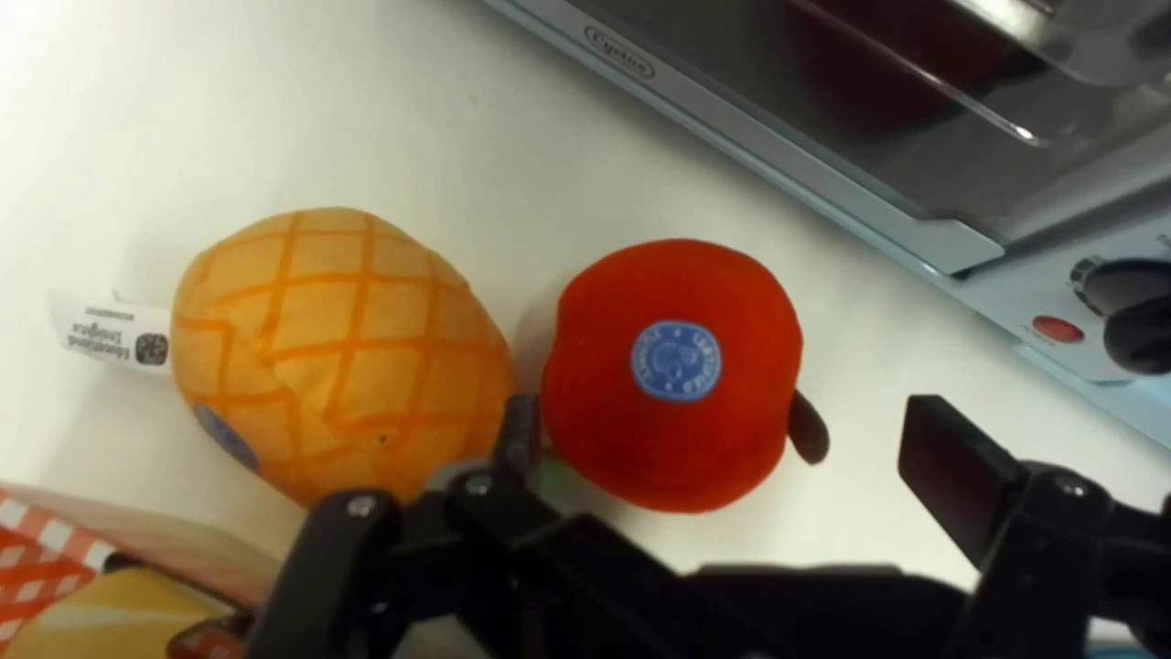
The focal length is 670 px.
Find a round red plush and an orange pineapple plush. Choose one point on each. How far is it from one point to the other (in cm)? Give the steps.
Round red plush: at (677, 454), depth ≈ 17.3 cm
Orange pineapple plush: at (343, 362), depth ≈ 16.5 cm
Gap in the image plane ≈ 8.7 cm
Depth gap = 17.3 − 16.5 = 0.8 cm
Distance = √(gap in the image plane² + depth gap²) = √(8.7² + 0.8²) = 8.7 cm
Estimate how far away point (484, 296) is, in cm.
24.9
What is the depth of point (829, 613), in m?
0.088
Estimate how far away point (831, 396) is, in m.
0.243
